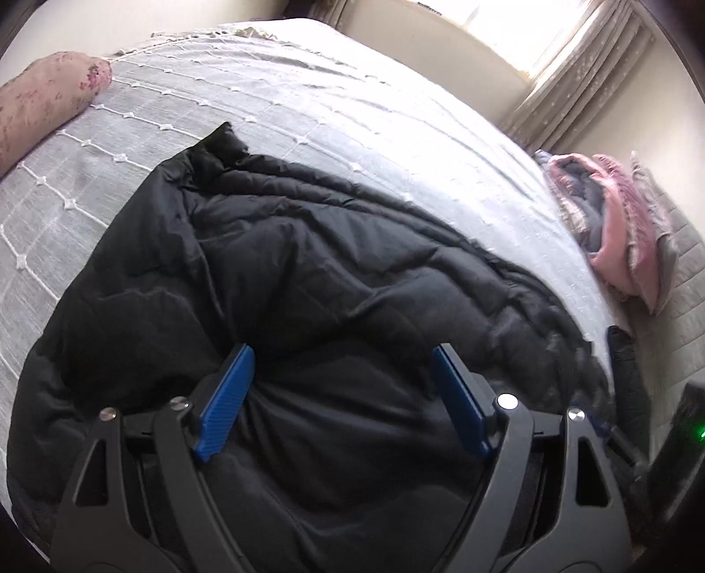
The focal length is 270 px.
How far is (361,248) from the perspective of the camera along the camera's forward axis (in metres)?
0.175

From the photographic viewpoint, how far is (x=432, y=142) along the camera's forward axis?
0.481 metres

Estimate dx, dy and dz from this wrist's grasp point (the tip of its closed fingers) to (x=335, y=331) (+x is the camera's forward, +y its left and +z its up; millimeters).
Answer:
(17, 3, 8)

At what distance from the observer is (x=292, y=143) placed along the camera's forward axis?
28.1 centimetres

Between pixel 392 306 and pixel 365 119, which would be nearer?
pixel 392 306

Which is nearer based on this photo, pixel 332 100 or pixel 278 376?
pixel 278 376

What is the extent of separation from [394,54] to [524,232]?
1929 mm

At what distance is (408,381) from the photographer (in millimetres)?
144

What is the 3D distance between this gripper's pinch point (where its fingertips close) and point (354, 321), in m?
0.024

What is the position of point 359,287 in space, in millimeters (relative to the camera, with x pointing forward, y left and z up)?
(157, -11, -3)

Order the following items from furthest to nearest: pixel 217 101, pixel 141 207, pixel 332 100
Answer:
1. pixel 332 100
2. pixel 217 101
3. pixel 141 207

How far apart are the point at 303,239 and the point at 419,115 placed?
1.936ft

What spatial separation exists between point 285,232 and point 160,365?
0.103m

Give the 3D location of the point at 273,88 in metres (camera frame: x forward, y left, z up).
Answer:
(0.357, 0.110, 0.321)

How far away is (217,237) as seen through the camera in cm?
15.2

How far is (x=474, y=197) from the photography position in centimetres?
41.8

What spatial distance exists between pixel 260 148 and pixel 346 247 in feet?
0.568

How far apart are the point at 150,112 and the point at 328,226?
0.289 meters

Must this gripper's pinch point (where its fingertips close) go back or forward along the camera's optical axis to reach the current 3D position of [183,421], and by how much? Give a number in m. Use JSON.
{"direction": "back", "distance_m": 0.066}

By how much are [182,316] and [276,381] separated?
60 mm

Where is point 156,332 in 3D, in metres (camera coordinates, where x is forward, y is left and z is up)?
(0.110, 0.090, -0.024)

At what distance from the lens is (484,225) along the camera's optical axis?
1.237ft

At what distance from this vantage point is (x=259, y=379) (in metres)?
0.138

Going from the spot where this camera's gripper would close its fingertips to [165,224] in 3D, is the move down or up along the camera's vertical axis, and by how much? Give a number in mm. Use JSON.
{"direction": "up", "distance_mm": 70}

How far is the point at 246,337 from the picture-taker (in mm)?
137

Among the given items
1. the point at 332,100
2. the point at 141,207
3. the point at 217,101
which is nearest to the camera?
the point at 141,207

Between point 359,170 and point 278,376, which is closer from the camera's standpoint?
point 278,376
